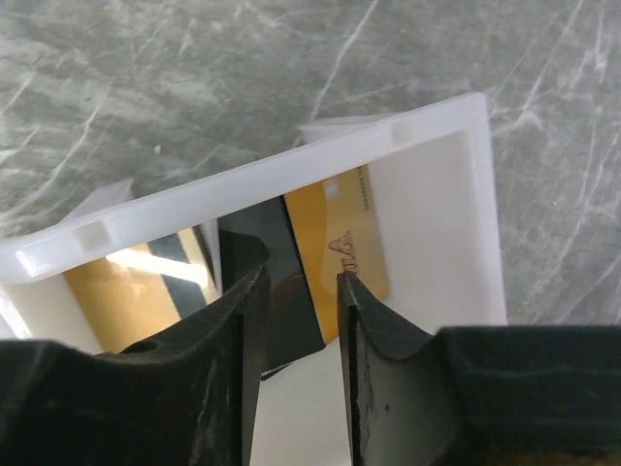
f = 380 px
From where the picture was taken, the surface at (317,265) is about 7.3 inches away.
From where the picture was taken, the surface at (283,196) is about 6.6 inches away.
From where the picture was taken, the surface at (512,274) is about 10.6 inches away.
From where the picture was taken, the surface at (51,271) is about 3.5 inches away.
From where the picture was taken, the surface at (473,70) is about 8.5 inches away.
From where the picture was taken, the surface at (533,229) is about 10.5 inches away.
